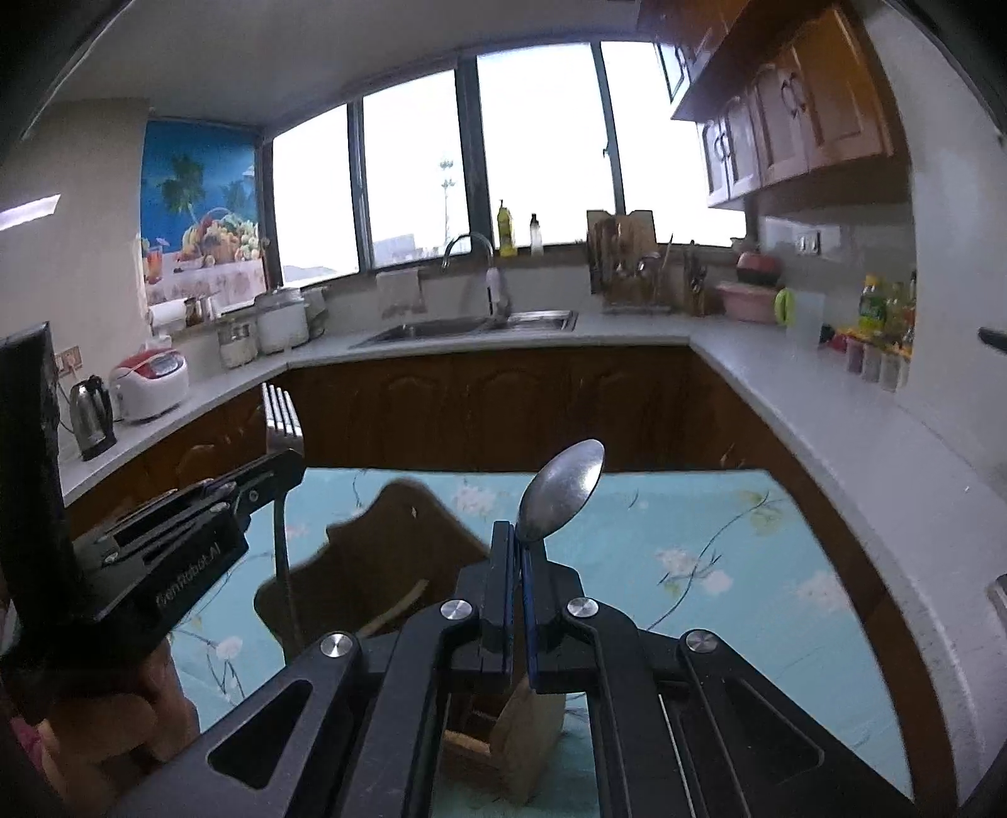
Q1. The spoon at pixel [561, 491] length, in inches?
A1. 1.5 inches

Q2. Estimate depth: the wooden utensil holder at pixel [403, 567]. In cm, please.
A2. 17.6 centimetres

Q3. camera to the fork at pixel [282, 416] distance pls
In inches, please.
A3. 6.8 inches

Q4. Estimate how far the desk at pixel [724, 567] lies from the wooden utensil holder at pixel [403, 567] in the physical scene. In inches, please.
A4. 11.2 inches

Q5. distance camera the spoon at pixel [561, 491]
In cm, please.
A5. 11.2 centimetres

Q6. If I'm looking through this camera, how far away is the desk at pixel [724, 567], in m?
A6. 0.302 metres

